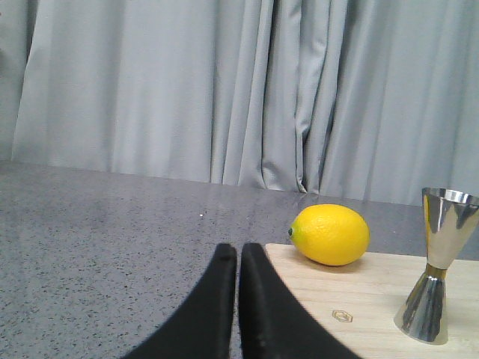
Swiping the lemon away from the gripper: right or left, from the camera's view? right
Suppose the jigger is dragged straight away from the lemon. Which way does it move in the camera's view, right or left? right
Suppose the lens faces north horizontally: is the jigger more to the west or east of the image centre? east
